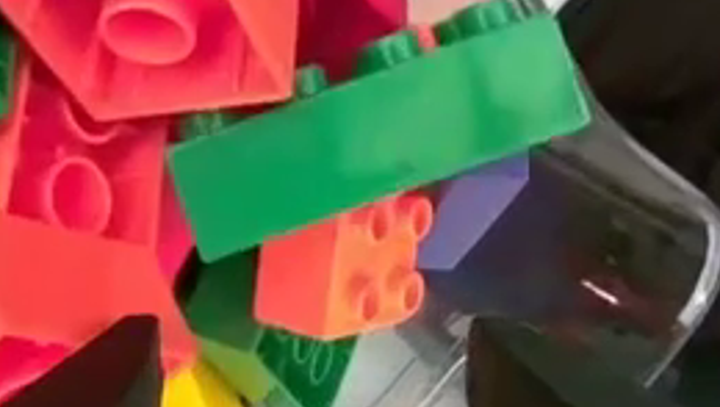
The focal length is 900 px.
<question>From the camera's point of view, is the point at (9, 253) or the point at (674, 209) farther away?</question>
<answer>The point at (674, 209) is deeper.</answer>
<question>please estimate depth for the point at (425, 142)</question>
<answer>I'd estimate 14.3 cm.</answer>
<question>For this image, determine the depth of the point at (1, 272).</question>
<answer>10.3 cm.</answer>
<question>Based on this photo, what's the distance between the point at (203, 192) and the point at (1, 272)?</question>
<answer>Roughly 3.9 cm.</answer>
